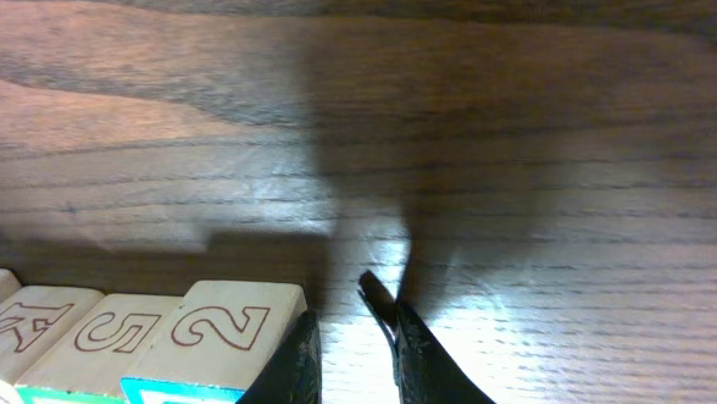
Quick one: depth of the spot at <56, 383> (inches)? 3.2
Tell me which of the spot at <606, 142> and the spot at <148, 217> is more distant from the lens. spot at <148, 217>
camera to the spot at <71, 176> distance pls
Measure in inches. 3.7
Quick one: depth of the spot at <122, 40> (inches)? 3.0
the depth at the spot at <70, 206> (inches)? 3.9
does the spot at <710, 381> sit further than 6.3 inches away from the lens No.
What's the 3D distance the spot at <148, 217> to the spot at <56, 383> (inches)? 1.6
